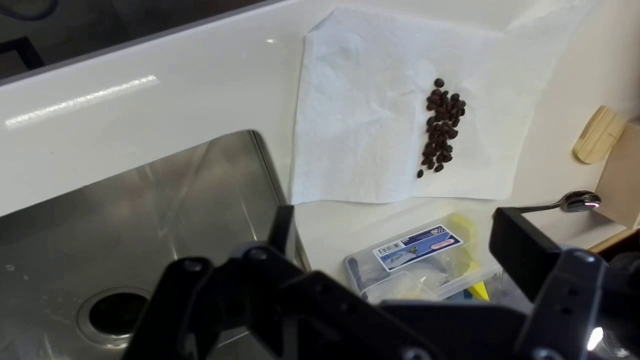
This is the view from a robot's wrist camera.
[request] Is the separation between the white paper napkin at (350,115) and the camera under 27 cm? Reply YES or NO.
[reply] NO.
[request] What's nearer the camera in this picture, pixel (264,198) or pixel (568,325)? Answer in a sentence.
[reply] Pixel (568,325) is closest.
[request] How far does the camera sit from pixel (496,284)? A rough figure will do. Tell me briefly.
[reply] Around 47 cm.
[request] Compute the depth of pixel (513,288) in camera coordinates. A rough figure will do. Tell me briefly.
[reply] Looks like 46 cm.
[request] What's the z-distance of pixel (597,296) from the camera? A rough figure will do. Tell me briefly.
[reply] About 9 cm from the camera.
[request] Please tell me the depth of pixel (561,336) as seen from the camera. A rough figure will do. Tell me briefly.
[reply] Roughly 7 cm.
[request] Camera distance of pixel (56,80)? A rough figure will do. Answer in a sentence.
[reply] I'd estimate 25 cm.
